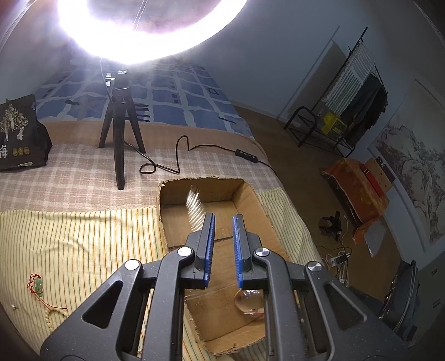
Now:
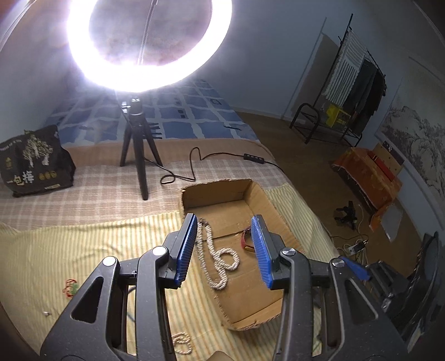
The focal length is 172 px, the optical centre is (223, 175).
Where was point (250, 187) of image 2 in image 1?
[241, 187]
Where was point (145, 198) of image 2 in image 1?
[120, 188]
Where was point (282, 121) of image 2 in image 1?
[277, 121]
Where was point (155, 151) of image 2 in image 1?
[138, 134]
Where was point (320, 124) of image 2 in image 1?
[316, 130]
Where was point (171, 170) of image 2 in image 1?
[152, 159]
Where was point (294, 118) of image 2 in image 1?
[290, 120]
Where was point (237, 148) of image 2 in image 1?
[229, 142]
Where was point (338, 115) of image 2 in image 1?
[335, 124]
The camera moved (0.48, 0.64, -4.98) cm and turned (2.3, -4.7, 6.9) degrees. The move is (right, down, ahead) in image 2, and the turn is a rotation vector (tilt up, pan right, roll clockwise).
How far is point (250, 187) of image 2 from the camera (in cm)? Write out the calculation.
Match in image 1: (241, 187)
Lens distortion: small
With the camera's turn undone = (241, 187) rotated by (-2.3, 4.7, -6.9) degrees = (257, 191)
Disparity in x = 257 - 250 = 7 px, too small to triangulate
Depth ≈ 37.9 cm
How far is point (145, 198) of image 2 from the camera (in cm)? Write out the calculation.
Match in image 1: (120, 188)
Lens distortion: too large to triangulate
Depth ≈ 33.8 cm
